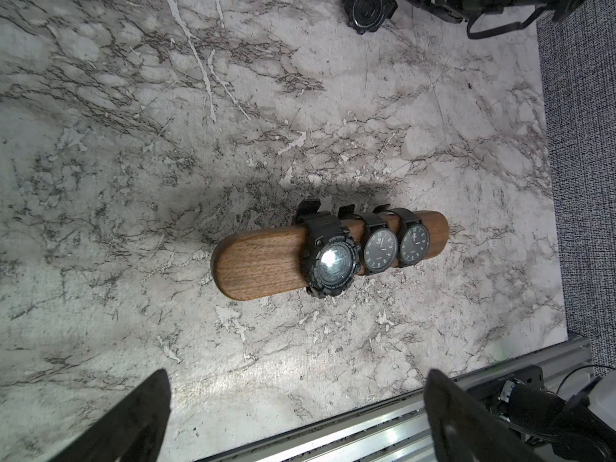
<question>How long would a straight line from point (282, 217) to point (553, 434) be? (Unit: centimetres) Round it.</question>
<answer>45 cm</answer>
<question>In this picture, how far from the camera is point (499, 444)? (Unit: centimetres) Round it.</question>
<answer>6 cm</answer>
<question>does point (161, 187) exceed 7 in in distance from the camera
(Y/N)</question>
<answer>Y</answer>
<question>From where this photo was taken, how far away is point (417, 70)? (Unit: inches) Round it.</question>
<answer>16 in</answer>
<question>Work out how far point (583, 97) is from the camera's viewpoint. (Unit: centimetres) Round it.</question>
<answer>59 cm</answer>
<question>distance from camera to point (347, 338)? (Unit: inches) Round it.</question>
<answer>13 in</answer>
